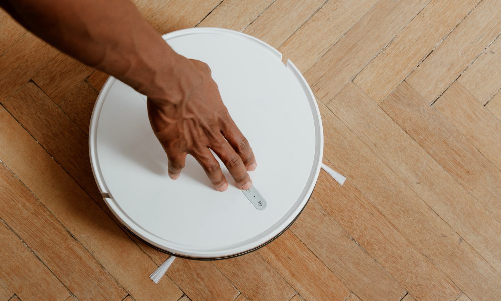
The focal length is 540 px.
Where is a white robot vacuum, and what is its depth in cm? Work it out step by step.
Location: (193, 194)
Edges: (115, 214), (309, 92)
Apparent size = sqrt((309 - 115)^2 + (214 - 92)^2) = 229 px
Actual size: about 34.5 cm
Depth = focal length * actual size / apparent size = 540 * 34.5 / 229 = 81.4 cm
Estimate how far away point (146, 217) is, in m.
0.795
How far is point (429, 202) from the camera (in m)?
0.939
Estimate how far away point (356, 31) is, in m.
0.964
